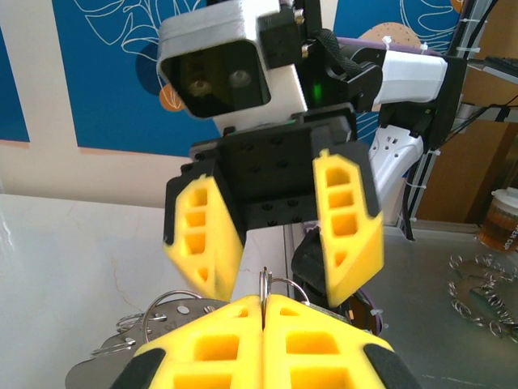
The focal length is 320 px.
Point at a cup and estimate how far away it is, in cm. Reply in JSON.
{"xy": [502, 220], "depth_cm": 70.4}
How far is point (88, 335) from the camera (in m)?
0.45
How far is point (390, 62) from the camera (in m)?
0.31
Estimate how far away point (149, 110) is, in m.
0.69
